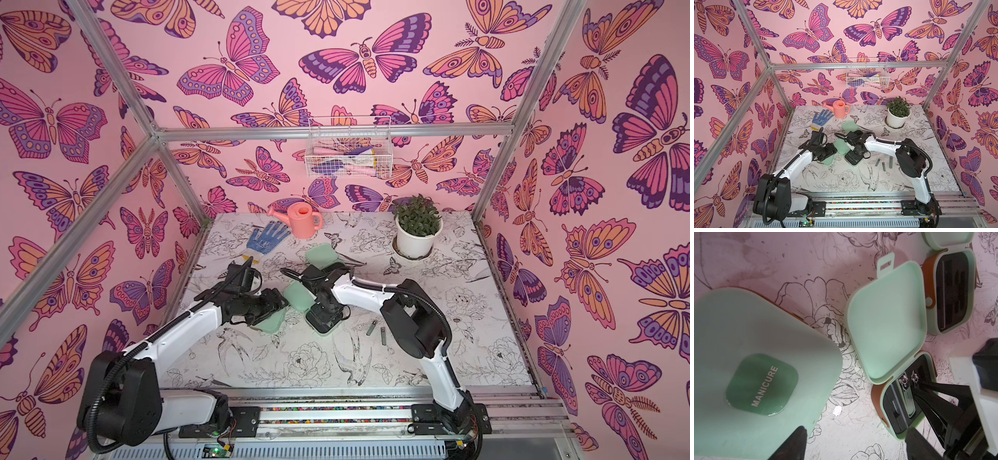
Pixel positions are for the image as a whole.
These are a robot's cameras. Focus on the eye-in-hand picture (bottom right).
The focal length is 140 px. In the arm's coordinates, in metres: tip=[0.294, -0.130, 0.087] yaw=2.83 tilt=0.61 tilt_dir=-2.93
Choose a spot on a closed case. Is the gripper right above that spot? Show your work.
Closed case: pixel (725, 334)
Spot straight below the gripper: (822, 391)
Gap right in the image ~ -0.067 m
Gap up in the image ~ 0.061 m
Image right, in the arm's axes = (cos(yaw), sin(yaw)) = (cos(2.83), sin(2.83)) = (-0.952, 0.307)
Image up, in the arm's axes = (-sin(yaw), cos(yaw)) = (-0.307, -0.952)
Move = gap right * image right + gap up * image up = -0.067 * (-0.952, 0.307) + 0.061 * (-0.307, -0.952) = (0.045, -0.079) m
Goal = tip + move = (0.294, -0.130) + (0.045, -0.079) = (0.339, -0.209) m
Length of the move = sqrt(0.045**2 + (-0.079)**2) = 0.091 m
Lined up (within 0.02 m)? 0.091 >= 0.02, so no
